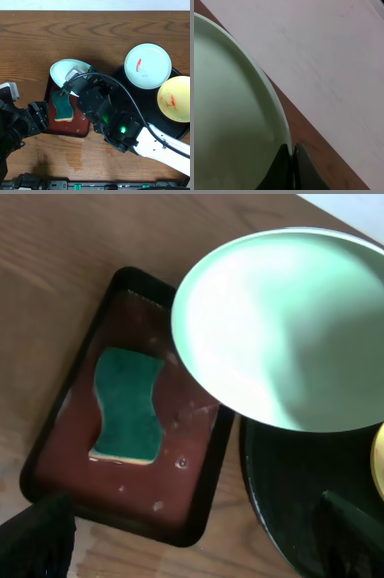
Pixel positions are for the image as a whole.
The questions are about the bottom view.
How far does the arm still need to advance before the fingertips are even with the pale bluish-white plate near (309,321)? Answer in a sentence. The along-axis distance from the fingertips to the pale bluish-white plate near (309,321) works out to 170 mm.
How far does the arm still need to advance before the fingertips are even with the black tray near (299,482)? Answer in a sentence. The along-axis distance from the fingertips to the black tray near (299,482) works out to 288 mm.
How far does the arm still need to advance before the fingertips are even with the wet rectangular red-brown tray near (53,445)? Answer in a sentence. The along-axis distance from the fingertips to the wet rectangular red-brown tray near (53,445) works out to 219 mm.
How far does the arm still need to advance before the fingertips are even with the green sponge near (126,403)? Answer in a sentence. The along-axis distance from the fingertips to the green sponge near (126,403) works out to 250 mm.
